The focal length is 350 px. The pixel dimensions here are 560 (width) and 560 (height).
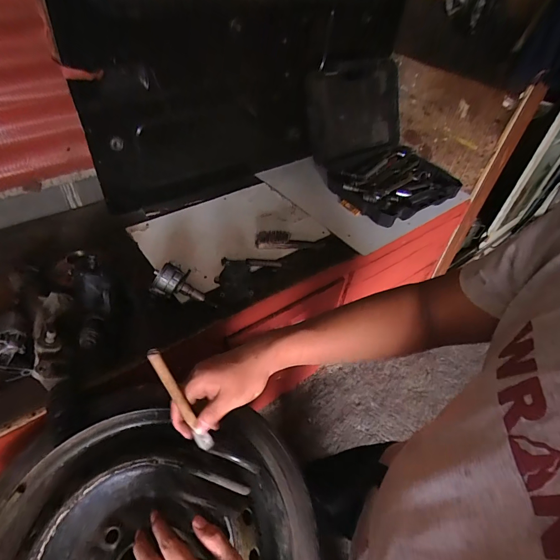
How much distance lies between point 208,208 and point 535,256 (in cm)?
97.6

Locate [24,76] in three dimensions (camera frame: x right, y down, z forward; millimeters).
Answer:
(-572, -454, 775)

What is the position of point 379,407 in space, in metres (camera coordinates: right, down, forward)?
(0.407, 0.522, 1.418)

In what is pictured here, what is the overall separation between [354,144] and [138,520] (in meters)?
1.40

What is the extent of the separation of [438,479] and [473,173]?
1243 mm

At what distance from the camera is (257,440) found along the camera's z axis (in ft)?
2.13

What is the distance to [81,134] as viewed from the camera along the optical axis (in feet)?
3.04

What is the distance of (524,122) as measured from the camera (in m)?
1.18

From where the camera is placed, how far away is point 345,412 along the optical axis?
54.58 inches

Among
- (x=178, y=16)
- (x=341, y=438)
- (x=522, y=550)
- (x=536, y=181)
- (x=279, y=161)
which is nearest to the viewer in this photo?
(x=522, y=550)

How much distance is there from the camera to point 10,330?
0.67m

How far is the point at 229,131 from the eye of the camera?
1291 millimetres

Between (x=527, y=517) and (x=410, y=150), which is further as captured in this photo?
(x=410, y=150)

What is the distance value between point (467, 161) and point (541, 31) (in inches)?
17.64

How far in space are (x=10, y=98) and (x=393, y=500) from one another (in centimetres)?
108.0

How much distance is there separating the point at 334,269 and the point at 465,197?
65.4cm

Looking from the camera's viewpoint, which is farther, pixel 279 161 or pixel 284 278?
pixel 279 161

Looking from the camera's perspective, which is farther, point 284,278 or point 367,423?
point 367,423

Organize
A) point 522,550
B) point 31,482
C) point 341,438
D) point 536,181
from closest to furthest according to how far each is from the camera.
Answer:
point 522,550 → point 31,482 → point 341,438 → point 536,181

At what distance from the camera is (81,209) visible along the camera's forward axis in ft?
3.60

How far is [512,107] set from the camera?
3.577ft

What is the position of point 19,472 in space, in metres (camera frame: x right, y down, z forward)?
(-0.428, 0.316, 0.571)

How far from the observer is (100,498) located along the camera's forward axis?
0.46 m
